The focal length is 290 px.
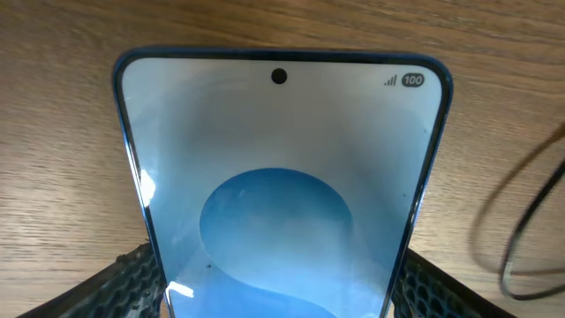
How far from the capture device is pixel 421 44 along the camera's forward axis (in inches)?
5.41

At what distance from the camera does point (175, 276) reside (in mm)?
89

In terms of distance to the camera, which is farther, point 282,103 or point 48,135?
point 48,135

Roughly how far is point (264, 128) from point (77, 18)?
0.356ft

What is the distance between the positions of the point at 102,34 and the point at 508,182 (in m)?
0.240

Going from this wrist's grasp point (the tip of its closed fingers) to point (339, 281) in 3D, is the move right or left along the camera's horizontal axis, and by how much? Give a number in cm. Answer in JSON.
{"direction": "right", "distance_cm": 1.8}

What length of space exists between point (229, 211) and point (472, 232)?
19.4 centimetres

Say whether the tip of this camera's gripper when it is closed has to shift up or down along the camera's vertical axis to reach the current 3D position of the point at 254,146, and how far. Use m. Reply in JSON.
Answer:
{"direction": "up", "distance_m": 0.037}

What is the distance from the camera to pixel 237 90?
0.206ft

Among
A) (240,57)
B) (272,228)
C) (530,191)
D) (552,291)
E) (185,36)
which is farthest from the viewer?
(552,291)

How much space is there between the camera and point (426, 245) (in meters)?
0.200

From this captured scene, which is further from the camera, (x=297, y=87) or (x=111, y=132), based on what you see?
(x=111, y=132)

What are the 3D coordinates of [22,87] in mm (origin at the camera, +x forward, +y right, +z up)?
(127, -117, 32)

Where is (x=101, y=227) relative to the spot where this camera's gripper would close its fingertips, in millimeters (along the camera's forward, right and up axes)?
(69, -104, -5)

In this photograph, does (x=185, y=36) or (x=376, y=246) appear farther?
(x=185, y=36)

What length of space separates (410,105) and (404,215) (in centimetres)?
3.0

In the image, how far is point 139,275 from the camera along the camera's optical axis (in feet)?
0.248

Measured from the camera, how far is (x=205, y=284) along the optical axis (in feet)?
0.294

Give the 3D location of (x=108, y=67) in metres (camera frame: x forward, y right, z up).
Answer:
(0.127, -0.078, 0.041)

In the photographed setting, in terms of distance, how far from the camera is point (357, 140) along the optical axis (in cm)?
6.8

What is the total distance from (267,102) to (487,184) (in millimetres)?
180

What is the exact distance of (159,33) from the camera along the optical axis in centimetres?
12.3

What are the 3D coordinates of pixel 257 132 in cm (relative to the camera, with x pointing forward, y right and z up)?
(6.7, -0.6, 0.6)

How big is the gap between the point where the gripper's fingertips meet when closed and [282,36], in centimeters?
9.5

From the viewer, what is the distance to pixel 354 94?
63 mm

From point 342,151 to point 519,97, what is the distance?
14.8 centimetres

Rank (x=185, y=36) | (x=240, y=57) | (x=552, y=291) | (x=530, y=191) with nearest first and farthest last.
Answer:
1. (x=240, y=57)
2. (x=185, y=36)
3. (x=530, y=191)
4. (x=552, y=291)
